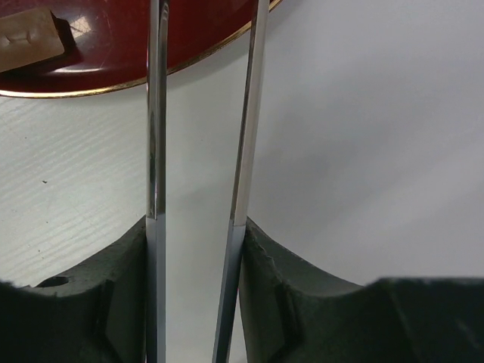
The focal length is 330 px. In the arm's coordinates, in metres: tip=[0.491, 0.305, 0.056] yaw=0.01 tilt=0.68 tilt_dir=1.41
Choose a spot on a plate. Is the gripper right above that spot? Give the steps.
Plate: at (107, 72)
Going straight down, the gripper lands at: (186, 196)
Gap right in the picture ~ -0.040 m
Gap up in the picture ~ 0.067 m
Picture right, in the arm's axes = (cos(yaw), sin(yaw)) = (cos(0.01), sin(0.01)) = (1.000, 0.010)
Picture up, in the arm's axes = (-sin(yaw), cos(yaw)) = (-0.010, 1.000)
Move = gap right * picture right + gap up * picture up = -0.040 * (1.000, 0.010) + 0.067 * (-0.010, 1.000) = (-0.041, 0.067) m
New position = tip + move = (0.491, 0.305) + (-0.041, 0.067) = (0.450, 0.372) m
Distance to move = sqrt((-0.041)**2 + 0.067**2) = 0.079 m
Lined up (within 0.02 m)? 0.079 >= 0.02, so no
